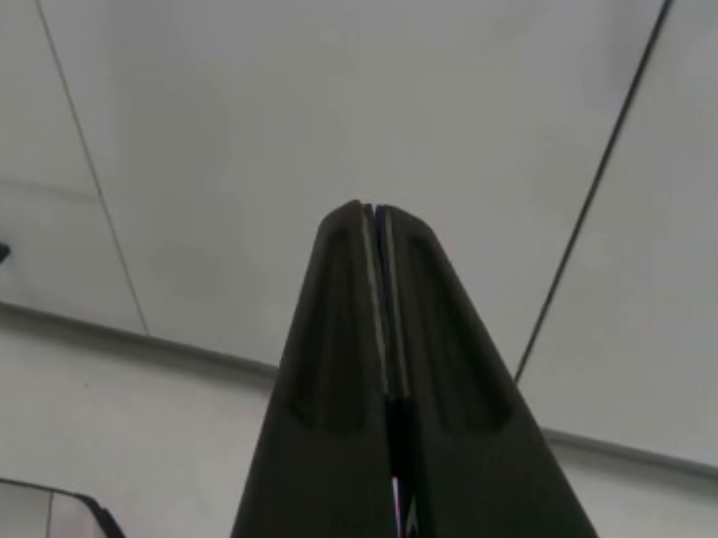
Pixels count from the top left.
farther object (the cabinet doors @ (347, 64) | the spot at (78, 463)): spot at (78, 463)
which farther the spot at (129, 465) vs the spot at (592, 182): spot at (129, 465)
spatial distance the spot at (70, 80) to the spot at (174, 337) (millimeters): 319
the spot at (561, 54) z-depth (millimeters): 393
the spot at (139, 119) distance from lens (millimeters): 494
the spot at (174, 337) depth value (millimeters): 716
depth reading for the spot at (70, 80) (millimeters): 479
